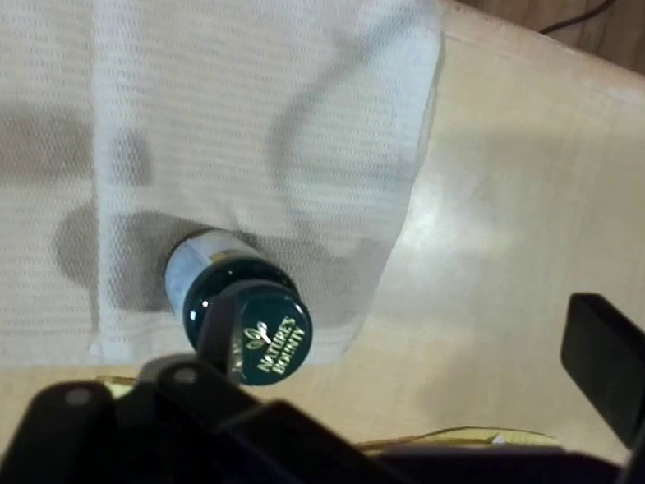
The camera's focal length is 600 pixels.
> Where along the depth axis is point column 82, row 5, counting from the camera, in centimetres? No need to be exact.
Somewhere near 27 cm.
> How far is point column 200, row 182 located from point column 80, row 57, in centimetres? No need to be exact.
Approximately 8 cm.
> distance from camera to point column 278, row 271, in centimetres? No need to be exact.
It's about 25 cm away.
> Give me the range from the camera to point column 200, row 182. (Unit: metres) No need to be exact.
About 0.31 m.
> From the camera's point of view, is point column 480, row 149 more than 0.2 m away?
Yes
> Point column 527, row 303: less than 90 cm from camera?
Yes
